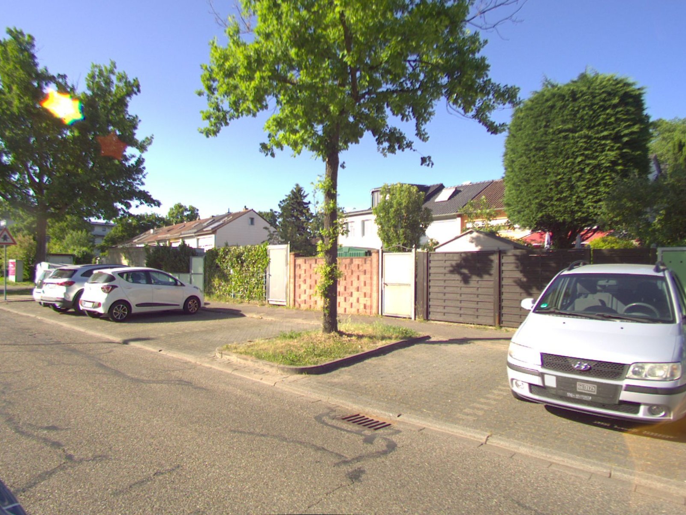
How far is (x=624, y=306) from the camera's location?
684 cm

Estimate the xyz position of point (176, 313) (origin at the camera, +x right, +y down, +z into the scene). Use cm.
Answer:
(-519, 169, 1304)

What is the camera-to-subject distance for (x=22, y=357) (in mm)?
7705

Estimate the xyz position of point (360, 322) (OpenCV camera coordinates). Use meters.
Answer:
(0.52, 1.91, 12.89)

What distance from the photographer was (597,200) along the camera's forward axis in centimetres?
1479

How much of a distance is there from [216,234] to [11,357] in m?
41.3

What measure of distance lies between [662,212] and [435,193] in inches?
1103

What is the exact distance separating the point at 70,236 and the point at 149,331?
76243 mm

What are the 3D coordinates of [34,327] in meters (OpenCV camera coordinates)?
(-9.27, 2.05, 12.30)

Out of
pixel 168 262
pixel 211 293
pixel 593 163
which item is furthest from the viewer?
pixel 168 262

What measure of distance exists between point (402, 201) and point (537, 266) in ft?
23.5

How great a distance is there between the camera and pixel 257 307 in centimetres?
1591

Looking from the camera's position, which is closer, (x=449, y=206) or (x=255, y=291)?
(x=255, y=291)

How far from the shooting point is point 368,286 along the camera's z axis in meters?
12.8

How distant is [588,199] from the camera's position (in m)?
14.8

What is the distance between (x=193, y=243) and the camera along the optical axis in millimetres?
52677

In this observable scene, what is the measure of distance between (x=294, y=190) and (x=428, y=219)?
61133mm

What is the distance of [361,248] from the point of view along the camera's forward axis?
3462 centimetres

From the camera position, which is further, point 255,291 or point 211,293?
point 211,293

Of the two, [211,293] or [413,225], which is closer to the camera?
[413,225]

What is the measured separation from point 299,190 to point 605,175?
6459 cm

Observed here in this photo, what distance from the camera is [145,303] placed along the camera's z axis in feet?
40.1

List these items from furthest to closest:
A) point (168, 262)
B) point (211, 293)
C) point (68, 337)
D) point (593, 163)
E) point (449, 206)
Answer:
point (449, 206) → point (168, 262) → point (211, 293) → point (593, 163) → point (68, 337)
